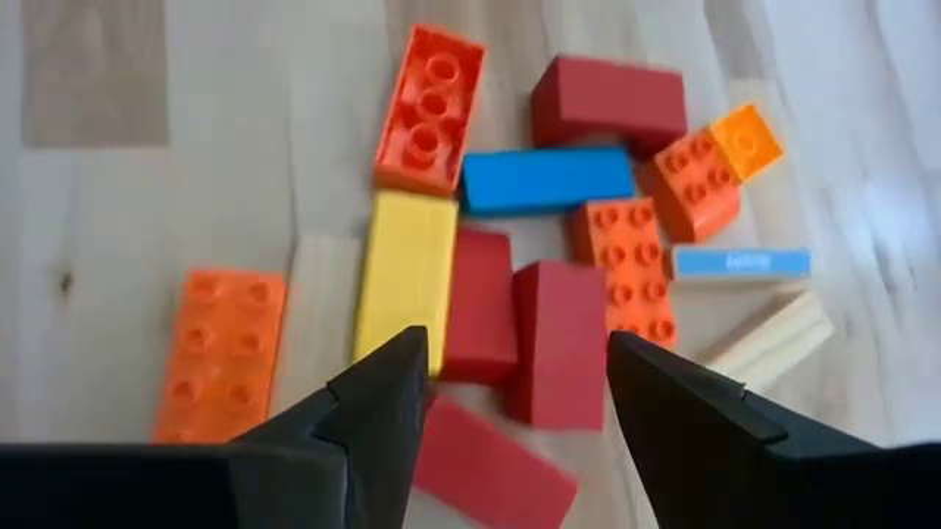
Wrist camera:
how far from the long blue block near column 521, row 182 are the gripper tips right now
Report lengths in metres. A rough figure will do. Number only.
=> 0.10
What's the hand-relative offset to the red block near column 481, row 359? Report lengths in metres. A rough figure will do.
=> left 0.01 / down 0.03 / forward 0.05
